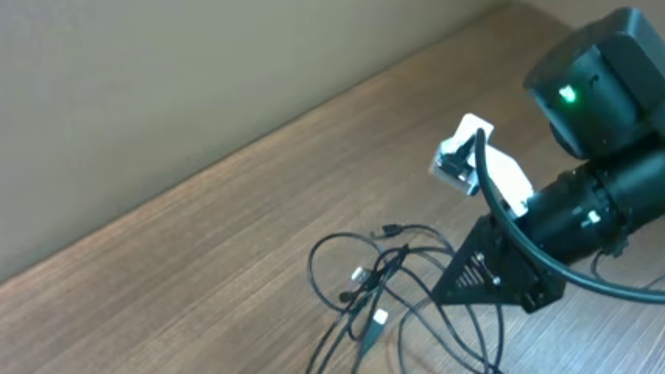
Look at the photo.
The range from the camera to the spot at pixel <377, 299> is fifty-one centimetres.
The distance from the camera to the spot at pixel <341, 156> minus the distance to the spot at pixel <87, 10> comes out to twenty-two centimetres.
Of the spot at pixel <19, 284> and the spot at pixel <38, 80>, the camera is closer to the spot at pixel <38, 80>.
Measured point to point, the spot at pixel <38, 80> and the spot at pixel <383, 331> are thirty-seven centimetres apart.
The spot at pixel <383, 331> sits forty-nine centimetres from the camera.
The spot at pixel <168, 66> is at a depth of fifty-one centimetres.
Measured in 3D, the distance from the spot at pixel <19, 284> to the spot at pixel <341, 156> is thirty-seven centimetres.
